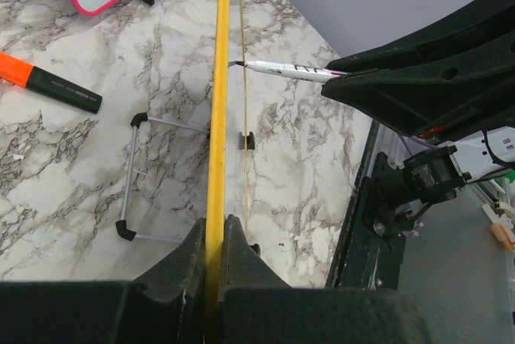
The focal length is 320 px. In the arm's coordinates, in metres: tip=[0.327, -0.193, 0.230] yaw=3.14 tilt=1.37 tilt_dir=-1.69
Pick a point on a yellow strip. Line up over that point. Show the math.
Yellow strip: pixel (215, 217)
Spot straight below the gripper: (115, 288)
Offset right in the image ≈ -0.015 m (measured parallel to the ground, though from here the point appears right of the landing spot)
Offset up in the image ≈ -0.009 m (measured parallel to the ground, though from here the point appears above the landing spot)
Image right, in the arm's axes = (cos(yaw), sin(yaw)) = (cos(3.14), sin(3.14)) = (-1.000, 0.002)
Image up, in the arm's axes = (-sin(yaw), cos(yaw)) = (-0.002, -1.000)
Move = offset right · image right + offset up · image up = -0.015 · (-1.000, 0.002) + (-0.009) · (-0.002, -1.000) = (0.015, 0.009) m
New position = tip + move = (0.327, -0.193) + (0.015, 0.009) = (0.342, -0.184) m
Distance to move = √(0.015² + 0.009²) = 0.017 m
Lined up already (within 0.02 m)? 0.017 < 0.02, so yes
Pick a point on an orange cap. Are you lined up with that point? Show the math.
Orange cap: pixel (8, 67)
Spot straight below the gripper: (115, 288)
Offset right in the image ≈ -0.140 m
Offset up in the image ≈ 0.197 m
Image right, in the arm's axes = (cos(yaw), sin(yaw)) = (cos(3.14), sin(3.14)) = (-1.000, 0.002)
Image up, in the arm's axes = (-sin(yaw), cos(yaw)) = (-0.002, -1.000)
Move = offset right · image right + offset up · image up = -0.140 · (-1.000, 0.002) + 0.197 · (-0.002, -1.000) = (0.140, -0.197) m
New position = tip + move = (0.327, -0.193) + (0.140, -0.197) = (0.467, -0.390) m
Distance to move = √(0.140² + (-0.197)²) = 0.242 m
Lined up (within 0.02 m)? 0.242 ≥ 0.02, so no
